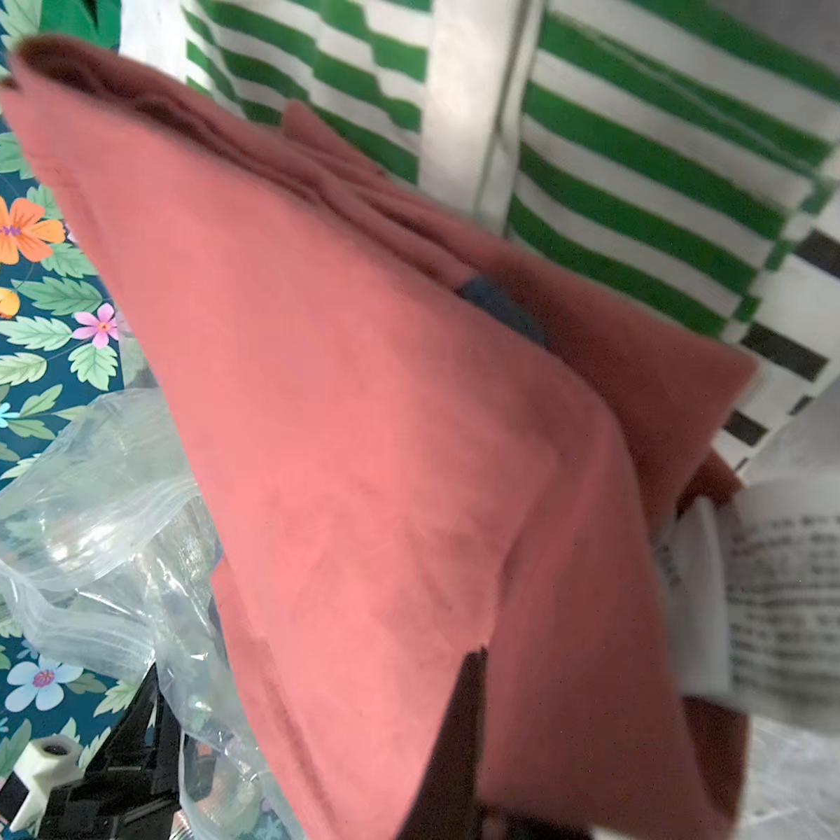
Prompt: If you were aiming the camera, would you swing it right or left to put the coral garment at 289,257 dead centre?
Response: left

Prompt: To put the green-and-white striped garment at 691,135 at the image centre by turning the camera, should the camera turn left or right?
Response: right

Prompt: If the frame stays fixed, which way must the picture move to put the coral garment at 289,257 in the centre, right or left?
Response: right

